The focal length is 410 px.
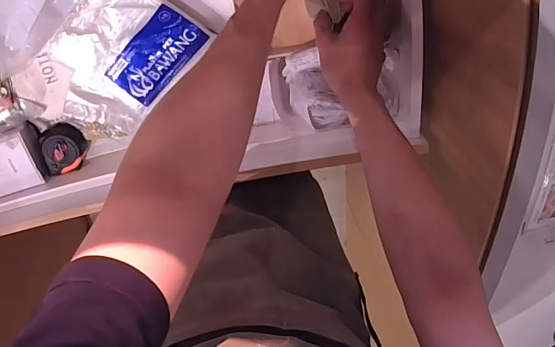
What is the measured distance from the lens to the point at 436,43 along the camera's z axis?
1.800 feet

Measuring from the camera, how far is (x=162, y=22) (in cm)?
51.0

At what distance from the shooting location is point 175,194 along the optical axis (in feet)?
0.88

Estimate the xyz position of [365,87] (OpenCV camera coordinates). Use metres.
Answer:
(0.103, -0.102, 0.461)

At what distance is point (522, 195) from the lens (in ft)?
1.30

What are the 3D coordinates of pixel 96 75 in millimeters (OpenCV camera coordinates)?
(-256, -153, 543)

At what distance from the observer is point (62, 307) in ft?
0.57

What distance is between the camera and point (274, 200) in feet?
2.02

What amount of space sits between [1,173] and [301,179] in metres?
0.50

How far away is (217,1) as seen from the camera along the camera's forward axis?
557mm

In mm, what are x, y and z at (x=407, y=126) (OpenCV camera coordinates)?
(206, -79, 619)

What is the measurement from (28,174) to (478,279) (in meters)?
0.65

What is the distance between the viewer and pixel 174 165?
10.84 inches

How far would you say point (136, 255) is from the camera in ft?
0.70
